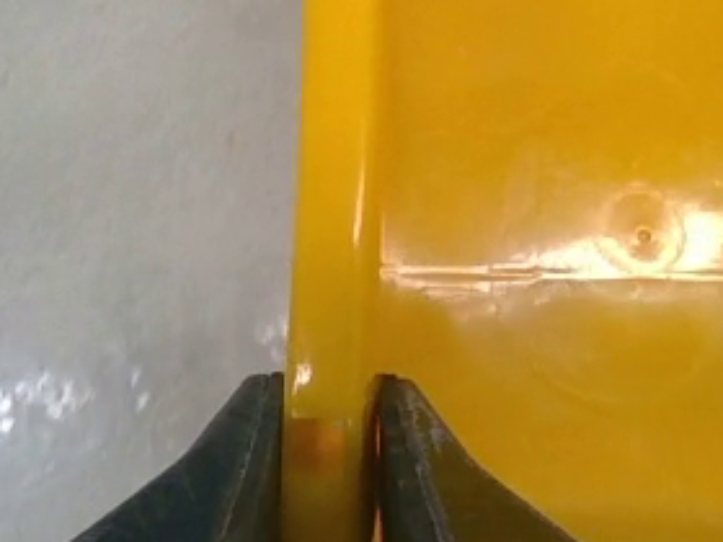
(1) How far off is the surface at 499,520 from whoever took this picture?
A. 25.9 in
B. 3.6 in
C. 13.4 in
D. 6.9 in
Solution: B.
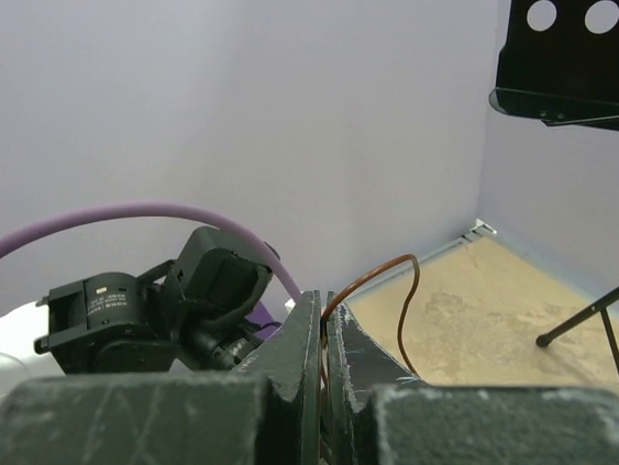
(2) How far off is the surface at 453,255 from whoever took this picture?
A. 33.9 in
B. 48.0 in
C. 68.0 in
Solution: A.
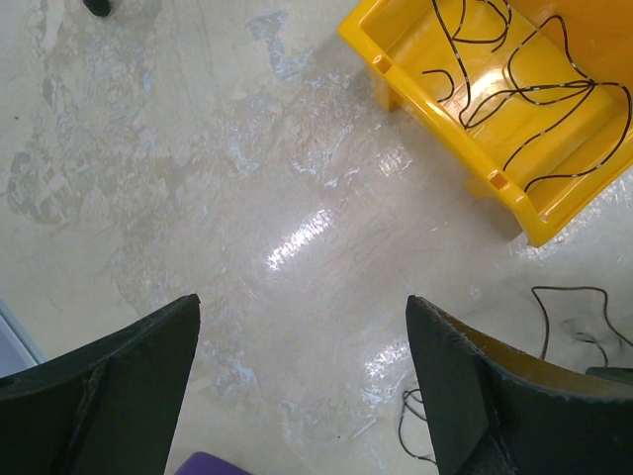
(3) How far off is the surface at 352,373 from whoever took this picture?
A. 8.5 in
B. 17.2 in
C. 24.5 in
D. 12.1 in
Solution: D.
